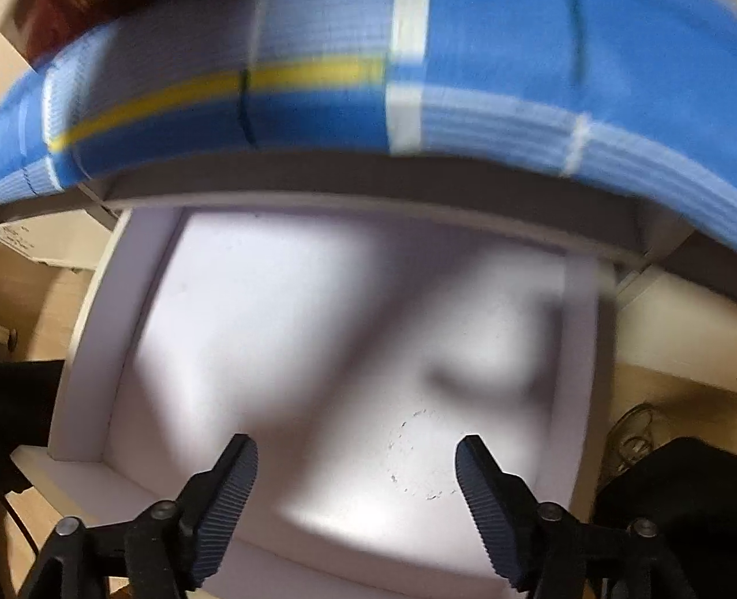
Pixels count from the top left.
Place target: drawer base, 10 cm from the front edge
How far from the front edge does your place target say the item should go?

10 cm

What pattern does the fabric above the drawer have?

It has a plaid pattern of blue with white, yellow and dark lines.

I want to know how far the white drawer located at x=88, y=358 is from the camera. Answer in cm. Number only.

27.0

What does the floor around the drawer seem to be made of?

It seems to be made of wood or a wood-look material.

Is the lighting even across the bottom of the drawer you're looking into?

No, there are bright patches and soft dark shadows across it.

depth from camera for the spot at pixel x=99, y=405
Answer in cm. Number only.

28.3

